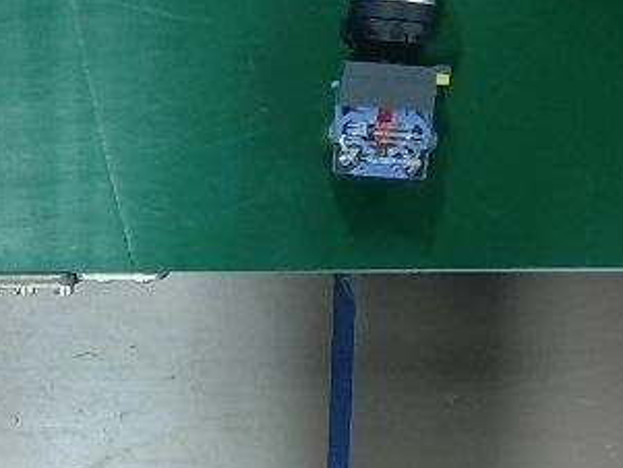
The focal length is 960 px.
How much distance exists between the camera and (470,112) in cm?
36.6

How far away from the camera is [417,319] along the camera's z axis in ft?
1.45

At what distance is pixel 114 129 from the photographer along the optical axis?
1.181ft

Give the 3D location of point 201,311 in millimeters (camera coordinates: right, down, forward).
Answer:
(-50, 36, 437)

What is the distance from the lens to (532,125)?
0.37 m

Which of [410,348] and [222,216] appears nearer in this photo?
[222,216]

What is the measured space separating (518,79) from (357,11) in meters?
0.07

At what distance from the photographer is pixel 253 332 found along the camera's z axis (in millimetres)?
439

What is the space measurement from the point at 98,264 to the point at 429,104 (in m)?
0.14

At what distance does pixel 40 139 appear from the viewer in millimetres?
359

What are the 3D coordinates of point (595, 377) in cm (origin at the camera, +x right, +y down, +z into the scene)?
(13.1, 6.7, 44.7)

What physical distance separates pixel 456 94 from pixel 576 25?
0.163ft

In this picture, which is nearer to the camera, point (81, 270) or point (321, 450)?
point (81, 270)

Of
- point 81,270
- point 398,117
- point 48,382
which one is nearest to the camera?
point 398,117

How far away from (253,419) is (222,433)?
16 mm

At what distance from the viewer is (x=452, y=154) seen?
0.37m

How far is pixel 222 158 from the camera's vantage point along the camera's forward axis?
363 mm

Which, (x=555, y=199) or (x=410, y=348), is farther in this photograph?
(x=410, y=348)

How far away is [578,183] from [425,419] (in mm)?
138

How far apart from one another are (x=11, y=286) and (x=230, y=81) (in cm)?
11.4

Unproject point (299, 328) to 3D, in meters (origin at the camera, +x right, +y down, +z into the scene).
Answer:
(-0.006, 0.043, 0.439)

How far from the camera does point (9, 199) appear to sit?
14.14 inches

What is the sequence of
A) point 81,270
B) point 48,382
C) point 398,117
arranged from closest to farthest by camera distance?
point 398,117, point 81,270, point 48,382
